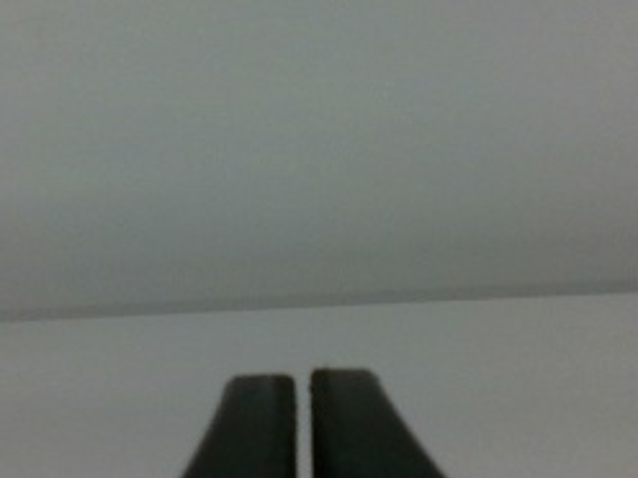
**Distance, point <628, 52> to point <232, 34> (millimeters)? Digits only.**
213

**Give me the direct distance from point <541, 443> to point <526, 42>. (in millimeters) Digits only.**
233

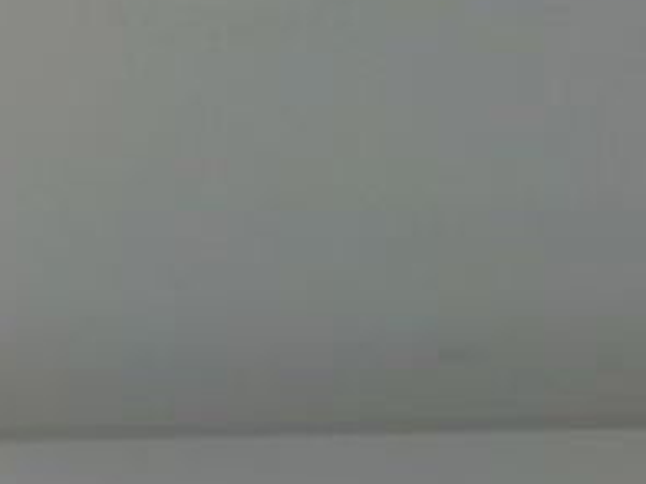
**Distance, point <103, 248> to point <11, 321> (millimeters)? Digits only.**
54

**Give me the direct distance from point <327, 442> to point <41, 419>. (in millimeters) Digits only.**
146

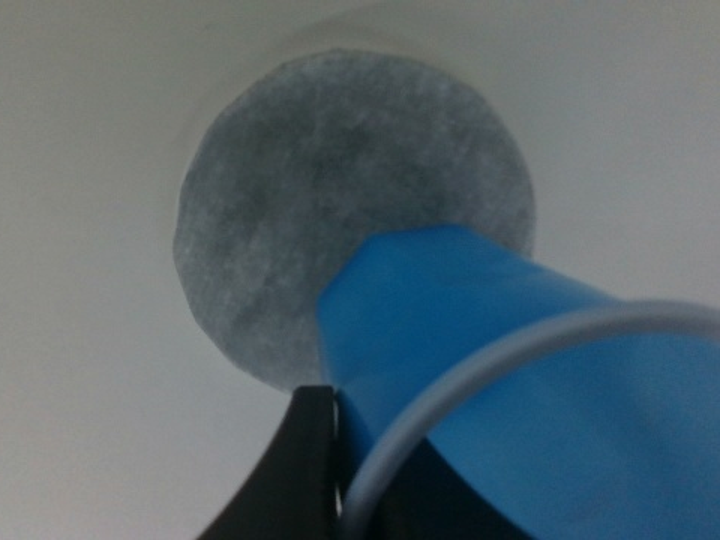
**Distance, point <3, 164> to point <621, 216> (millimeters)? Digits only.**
150

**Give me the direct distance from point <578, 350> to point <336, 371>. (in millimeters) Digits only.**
68

